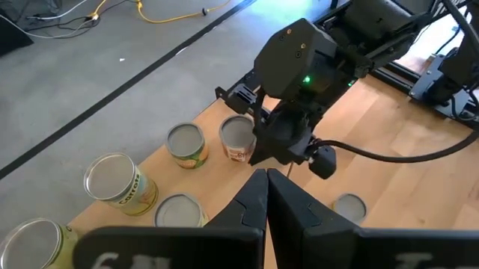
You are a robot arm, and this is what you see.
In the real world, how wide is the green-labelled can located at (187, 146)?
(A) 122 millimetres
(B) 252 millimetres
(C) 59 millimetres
(C)
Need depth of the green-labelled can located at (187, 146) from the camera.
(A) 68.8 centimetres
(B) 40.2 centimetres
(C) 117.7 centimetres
(B)
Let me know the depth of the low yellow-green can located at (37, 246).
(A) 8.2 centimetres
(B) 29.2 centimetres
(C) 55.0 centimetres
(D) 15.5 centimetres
(B)
